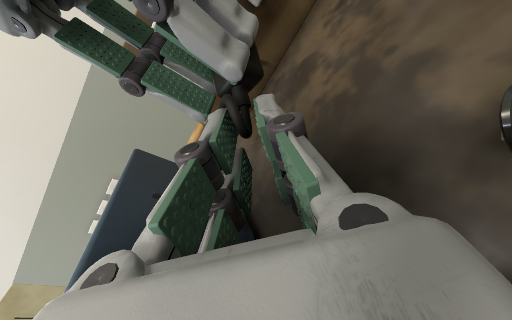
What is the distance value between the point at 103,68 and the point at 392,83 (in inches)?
6.82

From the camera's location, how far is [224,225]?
0.096m

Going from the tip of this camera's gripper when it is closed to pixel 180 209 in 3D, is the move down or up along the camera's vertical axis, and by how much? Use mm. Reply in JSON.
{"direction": "down", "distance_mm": 23}

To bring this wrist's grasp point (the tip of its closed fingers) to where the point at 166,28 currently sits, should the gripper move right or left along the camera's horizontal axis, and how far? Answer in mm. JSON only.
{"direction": "left", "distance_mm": 40}

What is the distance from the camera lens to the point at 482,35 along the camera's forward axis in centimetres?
9.7

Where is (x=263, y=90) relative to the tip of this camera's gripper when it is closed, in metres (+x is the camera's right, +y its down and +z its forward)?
(0.012, -0.088, 0.154)

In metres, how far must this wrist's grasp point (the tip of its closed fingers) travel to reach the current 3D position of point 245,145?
0.135

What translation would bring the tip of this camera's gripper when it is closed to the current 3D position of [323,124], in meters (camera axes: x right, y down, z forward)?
(0.054, -0.021, 0.032)

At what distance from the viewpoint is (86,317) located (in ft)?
0.121

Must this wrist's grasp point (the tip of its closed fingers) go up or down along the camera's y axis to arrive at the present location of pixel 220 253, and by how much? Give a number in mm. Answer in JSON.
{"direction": "down", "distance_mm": 27}

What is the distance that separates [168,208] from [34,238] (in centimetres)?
134.0

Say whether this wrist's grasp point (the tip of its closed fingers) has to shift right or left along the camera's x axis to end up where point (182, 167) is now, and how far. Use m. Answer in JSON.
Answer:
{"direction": "left", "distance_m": 0.027}

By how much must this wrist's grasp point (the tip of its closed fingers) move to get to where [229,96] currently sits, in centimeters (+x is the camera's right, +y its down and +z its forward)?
(-1.3, -2.9, -1.1)

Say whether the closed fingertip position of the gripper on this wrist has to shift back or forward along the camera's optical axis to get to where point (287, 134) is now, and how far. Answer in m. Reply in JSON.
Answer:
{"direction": "back", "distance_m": 0.048}

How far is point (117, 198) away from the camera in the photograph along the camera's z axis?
4.74 inches

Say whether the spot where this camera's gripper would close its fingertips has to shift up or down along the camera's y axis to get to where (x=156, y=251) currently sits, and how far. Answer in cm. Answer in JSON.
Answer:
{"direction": "down", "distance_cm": 3.1}

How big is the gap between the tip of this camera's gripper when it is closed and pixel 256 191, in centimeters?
8.2

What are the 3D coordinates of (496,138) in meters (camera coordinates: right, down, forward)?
(0.092, -0.008, 0.080)

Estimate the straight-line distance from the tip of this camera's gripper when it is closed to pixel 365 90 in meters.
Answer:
0.086

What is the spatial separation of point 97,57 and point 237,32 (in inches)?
3.25
